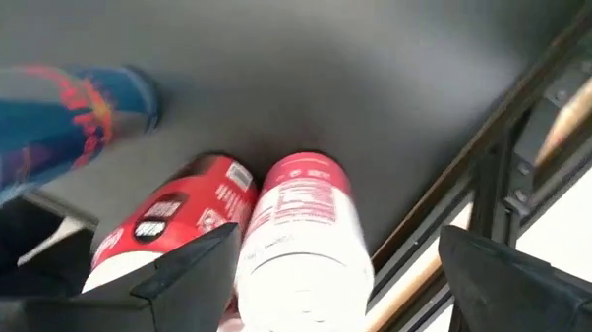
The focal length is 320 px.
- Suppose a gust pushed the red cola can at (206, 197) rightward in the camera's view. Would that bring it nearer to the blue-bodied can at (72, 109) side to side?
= no
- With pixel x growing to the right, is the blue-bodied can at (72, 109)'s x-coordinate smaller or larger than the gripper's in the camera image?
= smaller
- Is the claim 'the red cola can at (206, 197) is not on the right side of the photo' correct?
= yes
